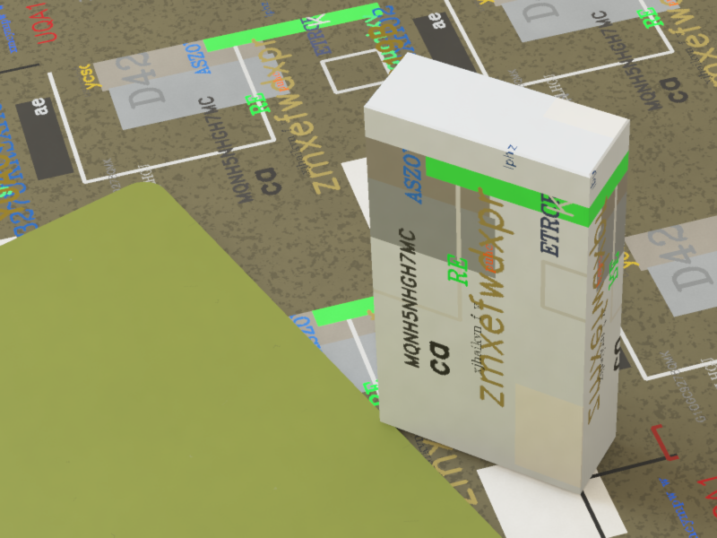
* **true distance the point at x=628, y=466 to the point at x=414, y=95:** 7.8 inches
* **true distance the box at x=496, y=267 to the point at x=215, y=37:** 13.5 inches
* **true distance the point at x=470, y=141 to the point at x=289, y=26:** 14.0 inches
